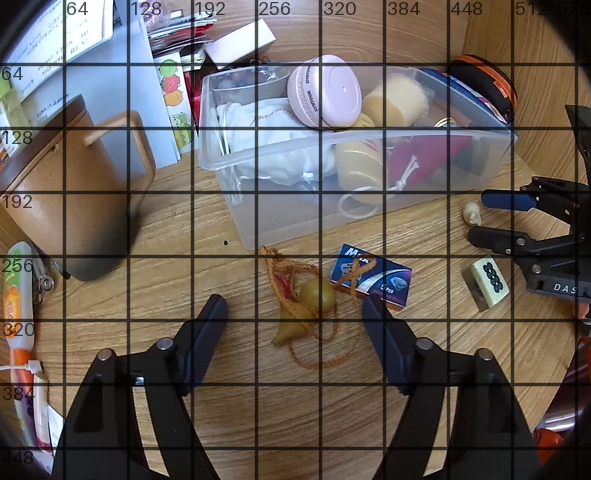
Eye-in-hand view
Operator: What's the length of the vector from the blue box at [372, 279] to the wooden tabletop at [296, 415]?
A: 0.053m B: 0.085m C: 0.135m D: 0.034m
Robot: B
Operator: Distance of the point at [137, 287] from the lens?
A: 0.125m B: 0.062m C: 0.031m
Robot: A
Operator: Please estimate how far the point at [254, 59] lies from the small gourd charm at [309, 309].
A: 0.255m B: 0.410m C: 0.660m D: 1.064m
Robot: A
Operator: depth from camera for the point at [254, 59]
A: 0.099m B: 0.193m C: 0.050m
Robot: B
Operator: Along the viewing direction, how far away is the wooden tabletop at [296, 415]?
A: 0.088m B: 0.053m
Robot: A
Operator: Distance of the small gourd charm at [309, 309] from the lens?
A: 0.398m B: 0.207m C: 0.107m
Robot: C
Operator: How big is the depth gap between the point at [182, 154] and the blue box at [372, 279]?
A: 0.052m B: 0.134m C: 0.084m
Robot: C
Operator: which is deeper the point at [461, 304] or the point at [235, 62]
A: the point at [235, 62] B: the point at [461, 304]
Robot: A
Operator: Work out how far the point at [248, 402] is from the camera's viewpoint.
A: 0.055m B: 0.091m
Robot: B
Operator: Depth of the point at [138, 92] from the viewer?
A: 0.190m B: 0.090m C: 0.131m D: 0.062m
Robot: C
